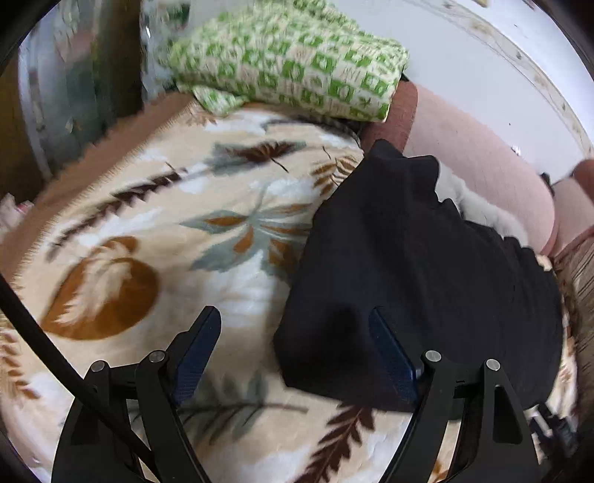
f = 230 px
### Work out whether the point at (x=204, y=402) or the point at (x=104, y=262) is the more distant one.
the point at (x=104, y=262)

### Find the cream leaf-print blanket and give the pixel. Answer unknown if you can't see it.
(x=156, y=230)

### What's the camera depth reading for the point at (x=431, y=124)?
around 15.7 inches

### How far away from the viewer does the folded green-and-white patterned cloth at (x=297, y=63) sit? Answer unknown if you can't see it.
around 12.5 inches

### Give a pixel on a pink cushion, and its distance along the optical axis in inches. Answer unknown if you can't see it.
(x=483, y=167), 15.5 inches

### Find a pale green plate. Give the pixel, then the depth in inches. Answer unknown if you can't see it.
unknown

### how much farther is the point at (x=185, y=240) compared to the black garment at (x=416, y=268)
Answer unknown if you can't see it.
around 2.9 inches

